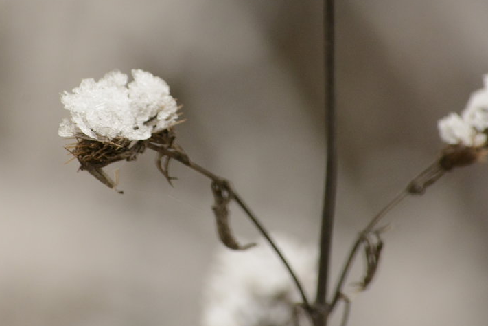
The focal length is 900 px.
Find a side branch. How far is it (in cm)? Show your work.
Location: (239, 201)
Edges: (150, 142), (309, 309)
Size in the image = sqrt((309 - 150)^2 + (309 - 142)^2) = 231 px
Actual size: about 3.0 cm
Depth = focal length * actual size / size in the image = 900 * 3.0 / 231 = 11.7 cm
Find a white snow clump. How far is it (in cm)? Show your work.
Location: (119, 107)
Edges: (62, 121), (176, 101)
Size in the image = sqrt((176 - 62)^2 + (121 - 101)^2) = 116 px
Actual size: about 1.4 cm
Depth = focal length * actual size / size in the image = 900 * 1.4 / 116 = 10.9 cm
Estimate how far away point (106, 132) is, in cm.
11.0
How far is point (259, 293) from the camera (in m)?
0.153
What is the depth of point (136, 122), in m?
0.111
